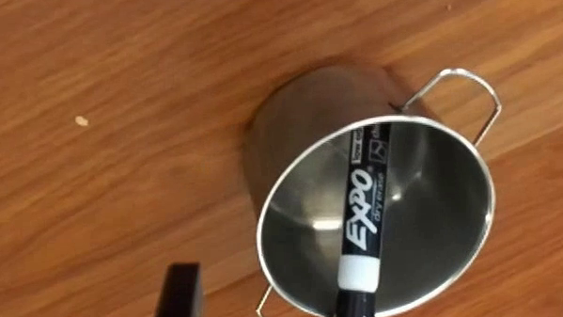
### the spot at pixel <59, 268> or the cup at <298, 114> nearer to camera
the cup at <298, 114>

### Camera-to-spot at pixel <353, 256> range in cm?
roughly 28.9 centimeters

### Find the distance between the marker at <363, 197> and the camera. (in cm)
roughly 29.4 centimeters

